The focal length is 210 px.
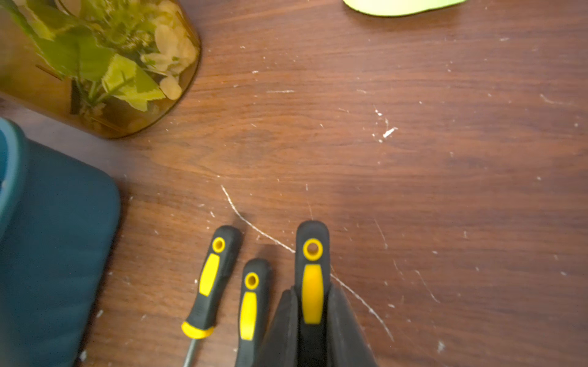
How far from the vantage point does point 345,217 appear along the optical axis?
0.454 feet

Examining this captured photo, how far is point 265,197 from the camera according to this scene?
15.5 centimetres

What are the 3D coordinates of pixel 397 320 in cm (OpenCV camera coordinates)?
(5.4, 7.0, 11.4)

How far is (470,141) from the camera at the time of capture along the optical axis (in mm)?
139

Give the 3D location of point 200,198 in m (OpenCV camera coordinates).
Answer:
(-0.081, 0.011, 0.165)

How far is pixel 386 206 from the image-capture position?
5.34 inches

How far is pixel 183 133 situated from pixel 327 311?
0.188m

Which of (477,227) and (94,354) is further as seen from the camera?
(94,354)

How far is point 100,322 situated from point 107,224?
0.065m

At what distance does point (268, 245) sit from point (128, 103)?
0.167 m

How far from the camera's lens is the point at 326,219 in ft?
0.461

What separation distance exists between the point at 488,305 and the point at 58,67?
0.299 m

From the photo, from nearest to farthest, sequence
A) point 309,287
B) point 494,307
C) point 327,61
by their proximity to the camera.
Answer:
point 309,287
point 494,307
point 327,61

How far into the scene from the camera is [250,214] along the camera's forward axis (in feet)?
0.501

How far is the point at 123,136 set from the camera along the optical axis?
20.1 centimetres

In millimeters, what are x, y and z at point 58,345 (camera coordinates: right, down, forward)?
(-148, 91, 125)

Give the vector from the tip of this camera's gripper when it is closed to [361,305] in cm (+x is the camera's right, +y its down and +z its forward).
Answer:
(3.5, 1.5, 2.5)

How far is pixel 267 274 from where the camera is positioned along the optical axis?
12.8 centimetres

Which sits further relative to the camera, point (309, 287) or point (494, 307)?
point (494, 307)

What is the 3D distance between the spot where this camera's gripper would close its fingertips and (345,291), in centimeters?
4.0

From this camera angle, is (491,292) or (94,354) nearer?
(491,292)

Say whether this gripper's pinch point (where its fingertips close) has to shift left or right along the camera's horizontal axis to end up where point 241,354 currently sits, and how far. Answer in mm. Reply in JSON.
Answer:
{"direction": "left", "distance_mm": 34}

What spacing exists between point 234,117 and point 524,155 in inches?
8.33

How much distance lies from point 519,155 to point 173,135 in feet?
0.873

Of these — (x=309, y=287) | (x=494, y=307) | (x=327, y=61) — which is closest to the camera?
(x=309, y=287)

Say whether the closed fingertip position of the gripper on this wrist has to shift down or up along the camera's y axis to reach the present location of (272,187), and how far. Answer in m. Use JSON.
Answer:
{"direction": "up", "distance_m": 0.048}

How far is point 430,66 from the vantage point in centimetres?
16.3
